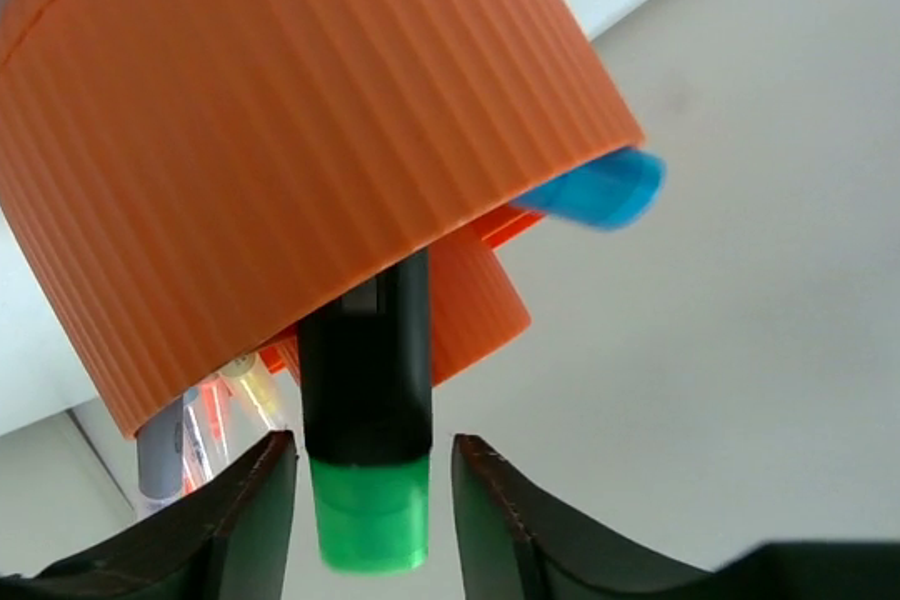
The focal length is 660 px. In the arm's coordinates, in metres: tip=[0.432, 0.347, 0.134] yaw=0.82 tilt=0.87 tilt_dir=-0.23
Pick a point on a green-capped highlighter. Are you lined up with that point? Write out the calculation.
Green-capped highlighter: pixel (365, 342)
Going straight down, the gripper lands at: (369, 435)
Error right in the picture: about 0.011 m
Error up in the picture: about 0.018 m
Picture right, in the arm's axes = (cos(yaw), sin(yaw)) = (cos(0.82), sin(0.82)) = (0.682, 0.731)
Picture up, in the arm's axes = (-sin(yaw), cos(yaw)) = (-0.731, 0.682)
Move = error right * picture right + error up * picture up = 0.011 * (0.682, 0.731) + 0.018 * (-0.731, 0.682) = (-0.006, 0.020) m
Goal = tip + move = (0.432, 0.347) + (-0.006, 0.020) = (0.426, 0.367) m
Length of the move = sqrt((-0.006)^2 + 0.020^2) = 0.021 m
Lined up (within 0.02 m)? 0.021 >= 0.02, so no
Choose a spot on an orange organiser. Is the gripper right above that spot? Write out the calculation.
Orange organiser: pixel (225, 134)
Going straight down, the gripper lands at: (369, 435)
Error right in the picture: about 0.009 m (as if seen from straight overhead; perspective puts the point's pixel left of the landing spot)
Error up in the picture: about 0.043 m
Picture right, in the arm's axes = (cos(yaw), sin(yaw)) = (cos(0.82), sin(0.82)) = (0.682, 0.731)
Picture up, in the arm's axes = (-sin(yaw), cos(yaw)) = (-0.731, 0.682)
Move = error right * picture right + error up * picture up = 0.009 * (0.682, 0.731) + 0.043 * (-0.731, 0.682) = (-0.025, 0.036) m
Goal = tip + move = (0.432, 0.347) + (-0.025, 0.036) = (0.407, 0.383) m
Length of the move = sqrt((-0.025)^2 + 0.036^2) = 0.044 m
Lined up (within 0.02 m)? 0.044 >= 0.02, so no
